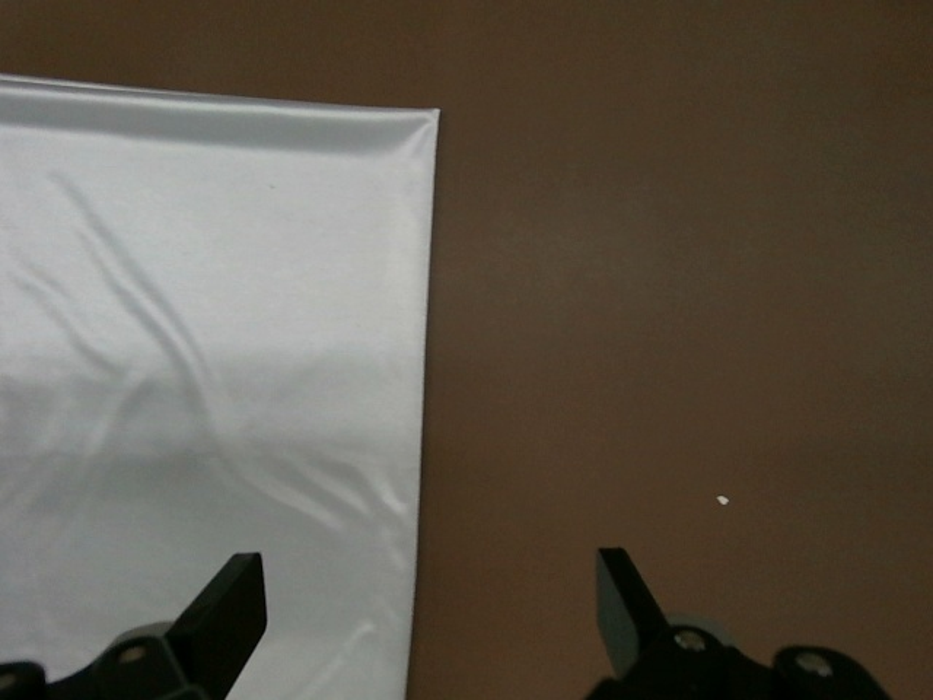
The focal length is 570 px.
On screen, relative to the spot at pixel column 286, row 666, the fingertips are higher.
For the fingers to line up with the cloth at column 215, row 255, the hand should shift 22.1 cm left.
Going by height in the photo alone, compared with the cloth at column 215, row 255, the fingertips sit lower.
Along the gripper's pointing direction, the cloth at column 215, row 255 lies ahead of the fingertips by 37.0 cm.
